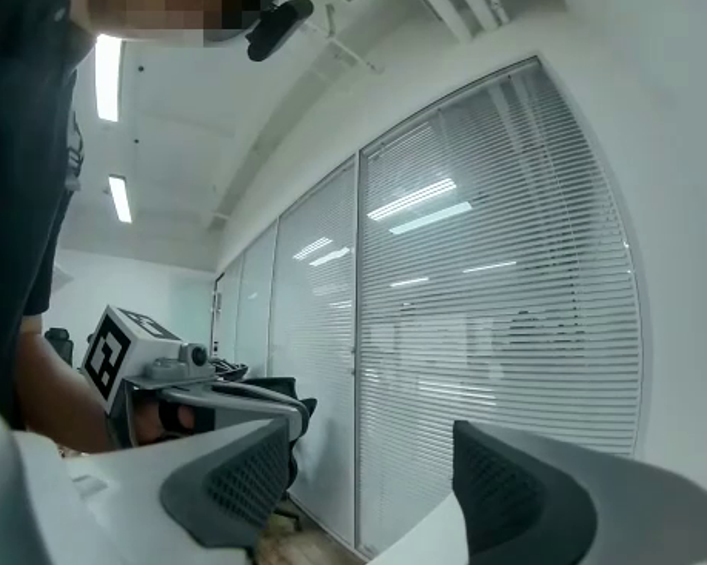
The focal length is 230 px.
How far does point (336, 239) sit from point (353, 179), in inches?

15.5in

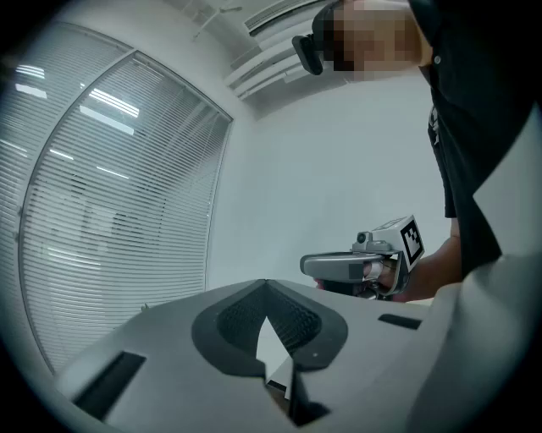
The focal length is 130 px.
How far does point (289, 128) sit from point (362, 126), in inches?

23.0in

